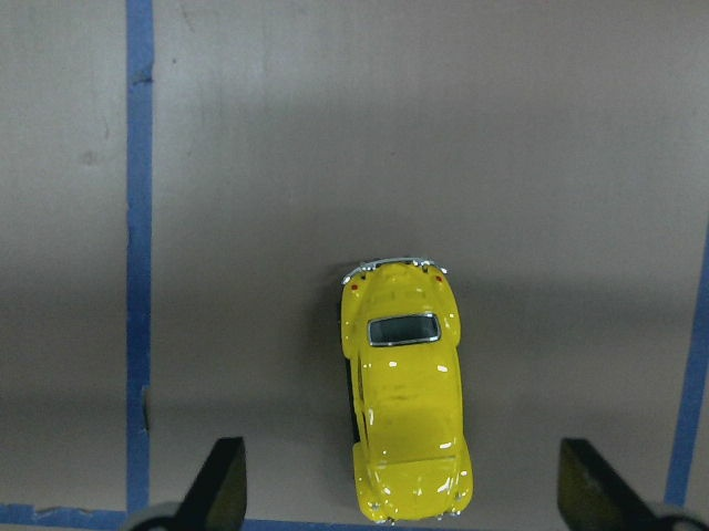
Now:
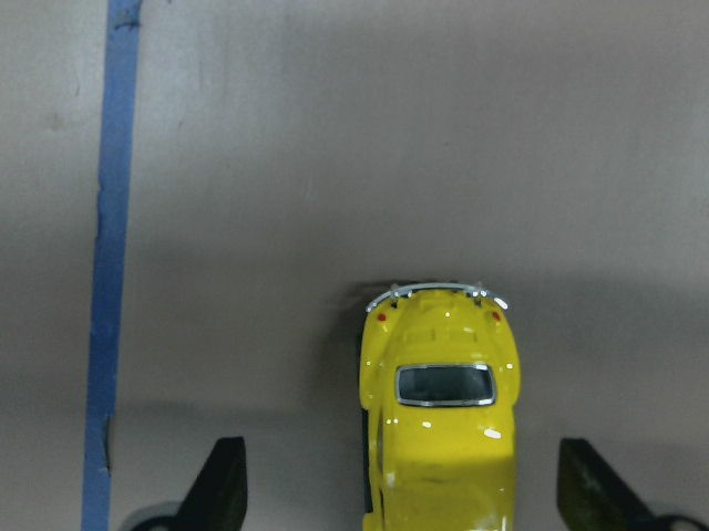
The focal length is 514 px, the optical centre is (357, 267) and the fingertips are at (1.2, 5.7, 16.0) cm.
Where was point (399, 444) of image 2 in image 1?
[373, 375]
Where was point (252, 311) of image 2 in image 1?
[254, 293]
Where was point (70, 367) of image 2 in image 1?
[112, 351]
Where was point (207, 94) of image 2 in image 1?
[208, 129]
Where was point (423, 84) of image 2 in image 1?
[372, 110]
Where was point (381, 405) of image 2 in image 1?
[358, 351]
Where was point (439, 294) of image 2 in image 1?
[395, 266]
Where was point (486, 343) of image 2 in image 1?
[432, 298]
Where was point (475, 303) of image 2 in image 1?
[423, 271]
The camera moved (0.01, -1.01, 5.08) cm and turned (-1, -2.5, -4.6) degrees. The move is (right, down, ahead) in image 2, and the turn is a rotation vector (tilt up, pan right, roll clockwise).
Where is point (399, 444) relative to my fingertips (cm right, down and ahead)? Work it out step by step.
In image 1: (373, 375)
Lens distortion: small
Corrected for the turn = (373, 375) rotated by (1, 2.5, 4.6) degrees = (387, 368)
Disparity in y = 368 - 444 = -76 px
Pixels from centre = 368 - 267 = 101 px
Depth = (focal length · move down - pixels from centre · move ahead) / disparity = (514 · (-1.01) - 101 · 5.08) / (-76) = (-519.14 - 513.08) / (-76) = -1032.22 / (-76) = 13.6 cm
Right of the camera = (x - centre x) · depth / focal length = (399 - 357) · 13.6 / 514 = 1.1 cm
Down from the camera = (y - centre y) · depth / focal length = (444 - 267) · 13.6 / 514 = 4.7 cm
From the fingertips = (right, down, depth) - fingertips = (1.1, 4.7, 13.6) - (1.2, 5.7, 16.0) = (-0.1, -1.0, -2.4) cm
Would closing now pinch that exact spot? maybe
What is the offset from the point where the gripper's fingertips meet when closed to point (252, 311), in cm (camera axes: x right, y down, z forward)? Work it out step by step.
In image 1: (254, 293)
Lens distortion: small
Corrected for the turn = (254, 293) rotated by (1, 2.5, 4.6) degrees = (276, 276)
Disparity in y = 276 - 311 = -35 px
Pixels from centre = 276 - 267 = 9 px
Depth = (focal length · move down - pixels from centre · move ahead) / disparity = (514 · (-1.01) - 9 · 5.08) / (-35) = (-519.14 - 45.72) / (-35) = -564.86 / (-35) = 16.1 cm
Right of the camera = (x - centre x) · depth / focal length = (252 - 357) · 16.1 / 514 = -3.3 cm
Down from the camera = (y - centre y) · depth / focal length = (311 - 267) · 16.1 / 514 = 1.4 cm
From the fingertips = (right, down, depth) - fingertips = (-3.3, 1.4, 16.1) - (1.2, 5.7, 16.0) = (-4.5, -4.3, 0.1) cm
Would closing now pinch that exact spot? no
